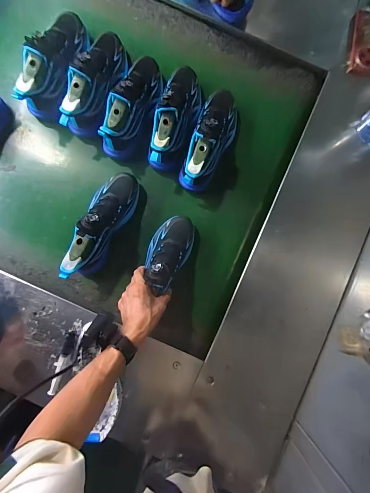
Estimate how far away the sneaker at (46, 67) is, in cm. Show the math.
Edge pixels: (74, 12), (31, 114)
True span across the line of sight ≈ 24.6 cm
Span in pixels = √((74 - 31)² + (114 - 12)²) = 111 px
Focal length ≈ 270 px
Depth = focal length · true span / span in pixels = 270 · 24.6 / 111 = 59.8 cm
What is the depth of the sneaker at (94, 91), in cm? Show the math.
Edge pixels: (115, 33), (69, 129)
True span across the line of sight ≈ 23.8 cm
Span in pixels = √((115 - 69)² + (129 - 33)²) = 106 px
Depth = focal length · true span / span in pixels = 270 · 23.8 / 106 = 60.6 cm
